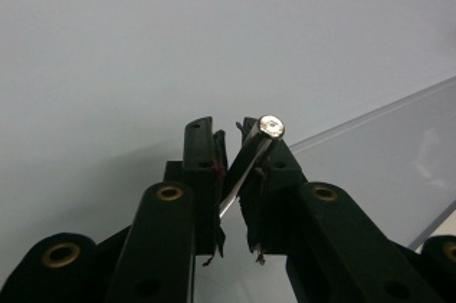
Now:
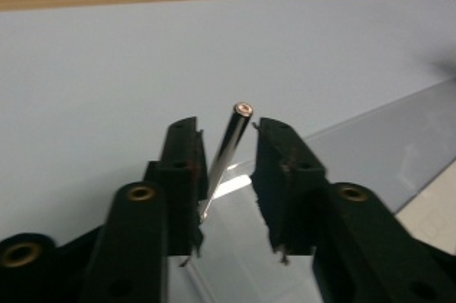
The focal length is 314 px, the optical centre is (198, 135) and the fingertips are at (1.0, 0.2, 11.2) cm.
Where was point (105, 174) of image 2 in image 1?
[113, 160]
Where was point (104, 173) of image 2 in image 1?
[111, 158]
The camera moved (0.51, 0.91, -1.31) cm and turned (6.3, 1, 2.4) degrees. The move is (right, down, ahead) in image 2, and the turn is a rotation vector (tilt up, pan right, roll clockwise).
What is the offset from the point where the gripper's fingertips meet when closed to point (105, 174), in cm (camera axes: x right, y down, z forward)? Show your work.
In image 1: (113, 160)
Lens distortion: small
Without the rotation = (113, 160) rotated by (-6.3, -1, -2.4) degrees = (108, 199)
Parallax in y = 199 - 174 = 25 px
Pixels from centre = 199 - 135 = 64 px
Depth = (focal length · move down - pixels from centre · move ahead) / parallax = (314 · 0.91 - 64 · (-1.31)) / 25 = (285.74 - (-83.84)) / 25 = 369.58 / 25 = 14.8 cm
Right of the camera = (x - centre x) · depth / focal length = (105 - 198) · 14.8 / 314 = -4.4 cm
Down from the camera = (y - centre y) · depth / focal length = (174 - 135) · 14.8 / 314 = 1.8 cm
Offset = (right, down, depth) - fingertips = (-4.4, 1.8, 14.8) - (1.0, 0.2, 11.2) = (-5.4, 1.6, 3.6) cm
Would the fingertips close on that exact spot? no
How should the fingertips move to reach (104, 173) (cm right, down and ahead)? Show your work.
In image 1: (111, 158)
Lens distortion: small
Without the rotation = (111, 158) rotated by (-6.3, -1, -2.4) degrees = (106, 197)
Parallax in y = 197 - 173 = 24 px
Pixels from centre = 197 - 135 = 62 px
Depth = (focal length · move down - pixels from centre · move ahead) / parallax = (314 · 0.91 - 62 · (-1.31)) / 24 = (285.74 - (-81.22)) / 24 = 366.96 / 24 = 15.3 cm
Right of the camera = (x - centre x) · depth / focal length = (104 - 198) · 15.3 / 314 = -4.6 cm
Down from the camera = (y - centre y) · depth / focal length = (173 - 135) · 15.3 / 314 = 1.9 cm
Offset = (right, down, depth) - fingertips = (-4.6, 1.9, 15.3) - (1.0, 0.2, 11.2) = (-5.6, 1.7, 4.1) cm
Would the fingertips close on that exact spot? no
